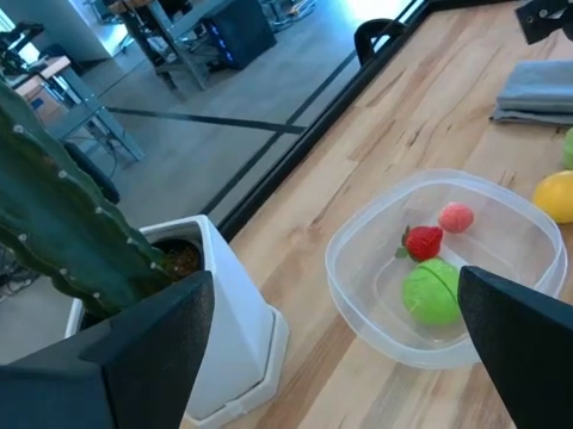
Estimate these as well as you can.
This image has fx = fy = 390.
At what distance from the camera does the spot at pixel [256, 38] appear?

I'd estimate 373.4 cm.

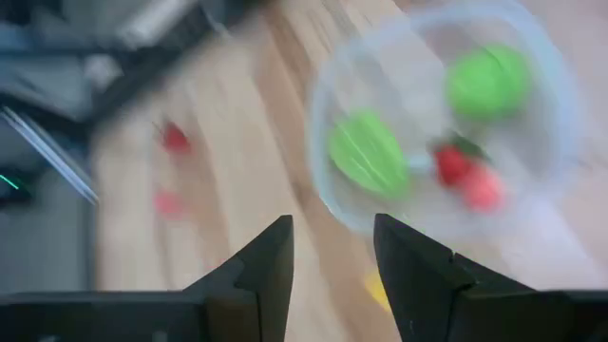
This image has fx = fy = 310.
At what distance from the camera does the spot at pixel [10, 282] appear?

I'd estimate 52.5 cm.

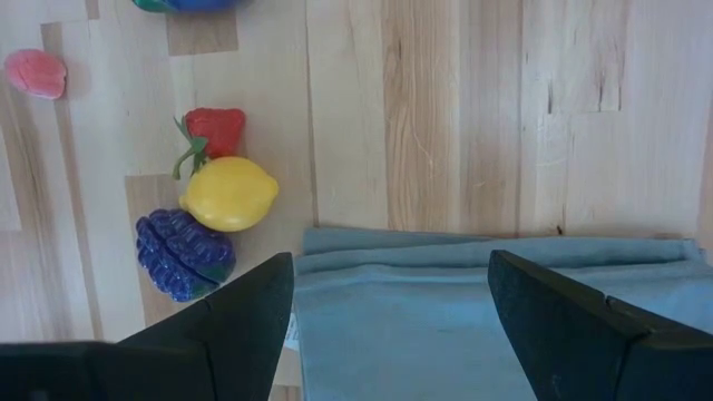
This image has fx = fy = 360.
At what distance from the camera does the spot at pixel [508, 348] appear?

I'd estimate 21.2 cm.

